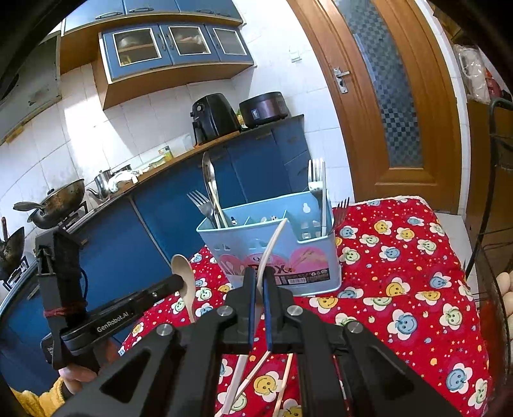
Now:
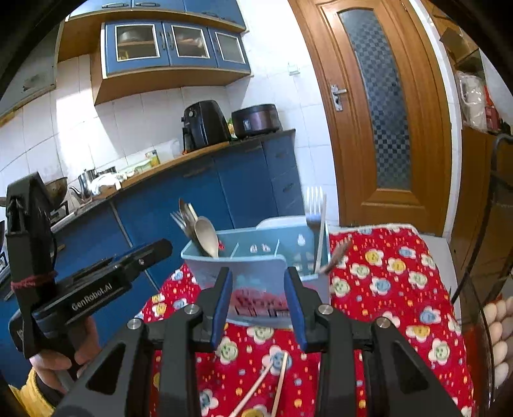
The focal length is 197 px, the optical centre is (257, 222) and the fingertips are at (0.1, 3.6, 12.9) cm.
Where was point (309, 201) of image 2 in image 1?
[311, 172]
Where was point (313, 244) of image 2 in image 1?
[318, 212]
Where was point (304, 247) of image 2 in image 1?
[310, 215]
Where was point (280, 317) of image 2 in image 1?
[291, 284]
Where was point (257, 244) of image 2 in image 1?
[267, 216]
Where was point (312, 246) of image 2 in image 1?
[317, 214]
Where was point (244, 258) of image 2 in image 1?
[253, 225]
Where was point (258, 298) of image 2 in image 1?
[270, 263]
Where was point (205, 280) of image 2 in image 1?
[220, 251]
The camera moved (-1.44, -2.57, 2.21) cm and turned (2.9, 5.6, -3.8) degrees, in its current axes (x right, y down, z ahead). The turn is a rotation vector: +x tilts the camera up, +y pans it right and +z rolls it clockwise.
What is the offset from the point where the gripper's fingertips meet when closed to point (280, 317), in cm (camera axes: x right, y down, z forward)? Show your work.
Same point in image 1: (291, 284)
Lens distortion: too large to triangulate
Depth ≈ 25.4 cm
Right of the camera ≈ 3.2 cm
Down from the camera ≈ 13.3 cm
From the fingertips = (right, down, depth) - fingertips = (3.2, 13.3, 25.4) - (0.1, 3.6, 12.9) = (3.1, 9.7, 12.5) cm
Between the fingers? no
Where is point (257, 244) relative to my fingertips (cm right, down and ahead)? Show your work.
Same point in image 1: (267, 216)
Lens distortion: small
With the camera's turn undone = (267, 216) rotated by (-2.9, -5.6, 3.8) degrees = (248, 226)
Disparity in y = 226 - 244 = -18 px
Pixels from centre = 226 - 222 = 4 px
Depth = (focal length · move down - pixels from centre · move ahead) / disparity = (197 · (-2.57) - 4 · 2.21) / (-18) = (-506.29 - 8.84) / (-18) = -515.13 / (-18) = 28.6 cm
Right of the camera = (x - centre x) · depth / focal length = (257 - 257) · 28.6 / 197 = 0.0 cm
Down from the camera = (y - centre y) · depth / focal length = (244 - 222) · 28.6 / 197 = 3.2 cm
From the fingertips = (right, down, depth) - fingertips = (0.0, 3.2, 28.6) - (0.1, 3.6, 12.9) = (-0.1, -0.4, 15.7) cm
Between the fingers? no
